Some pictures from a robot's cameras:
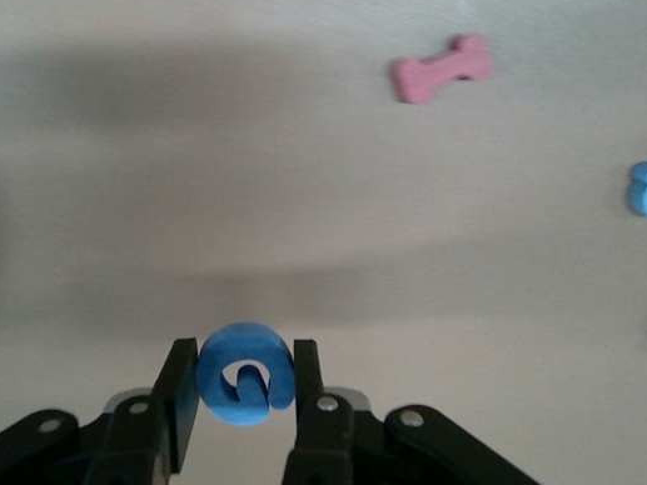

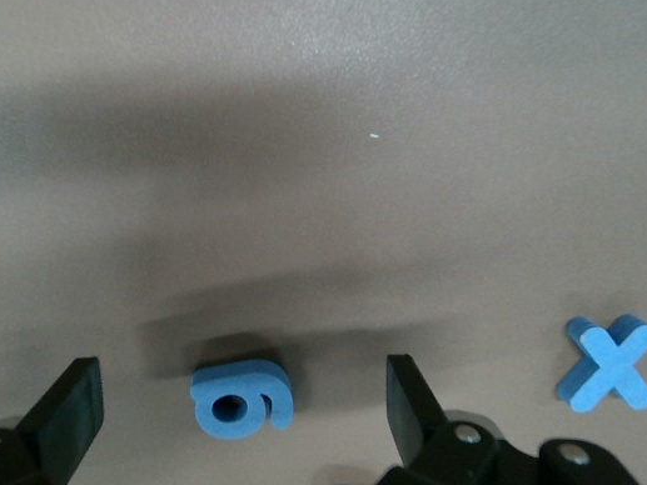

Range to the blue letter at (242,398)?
Roughly 15.7 cm.
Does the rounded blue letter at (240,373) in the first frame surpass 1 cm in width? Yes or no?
yes
